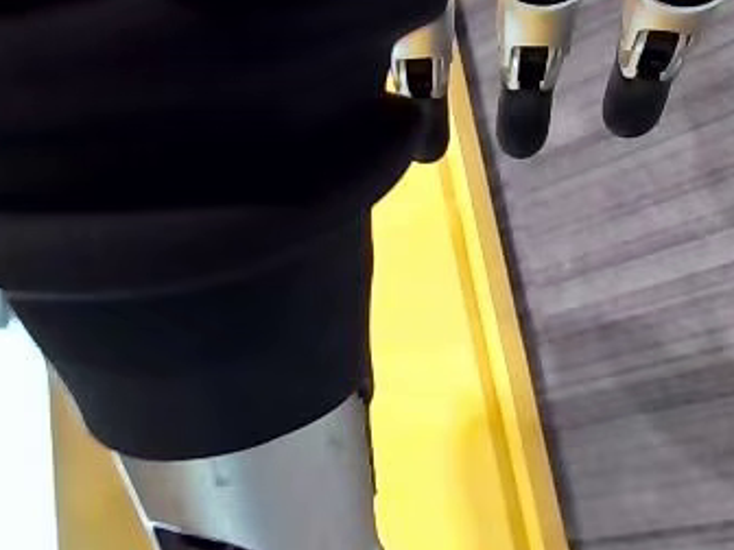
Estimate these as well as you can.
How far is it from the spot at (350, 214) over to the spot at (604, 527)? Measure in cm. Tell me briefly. Just about 62.1 cm.
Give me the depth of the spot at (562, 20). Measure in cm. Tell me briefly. Approximately 14.8 cm.
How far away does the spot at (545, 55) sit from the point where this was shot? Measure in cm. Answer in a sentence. Its depth is about 15.9 cm.
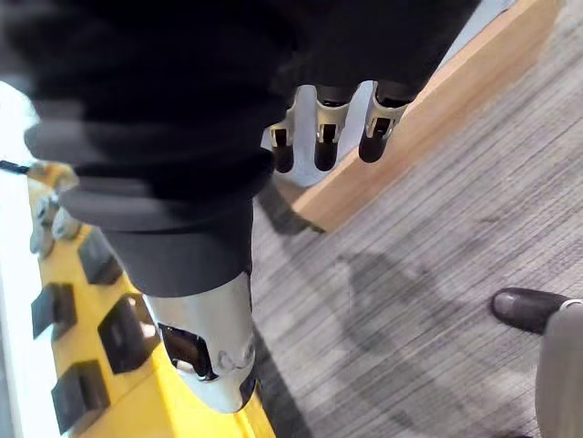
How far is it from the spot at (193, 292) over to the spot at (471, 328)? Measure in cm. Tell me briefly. Just about 62.3 cm.
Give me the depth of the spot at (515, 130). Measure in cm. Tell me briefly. Approximately 55.7 cm.
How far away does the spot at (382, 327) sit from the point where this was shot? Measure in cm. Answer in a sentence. Its depth is about 59.3 cm.
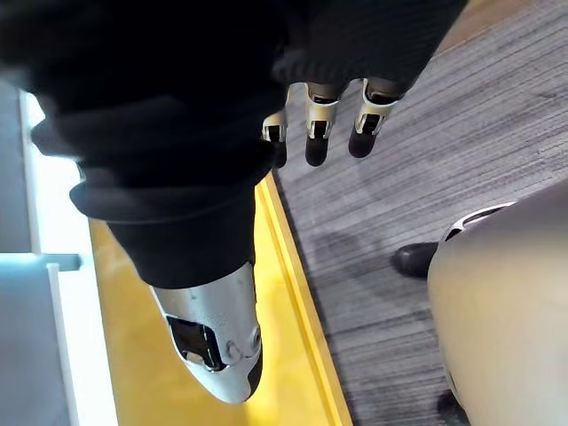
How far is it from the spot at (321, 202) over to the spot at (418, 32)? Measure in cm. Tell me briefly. Just about 60.7 cm.
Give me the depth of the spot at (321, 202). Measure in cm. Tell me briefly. Approximately 66.3 cm.
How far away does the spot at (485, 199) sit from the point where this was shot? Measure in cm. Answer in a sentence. Its depth is about 53.5 cm.
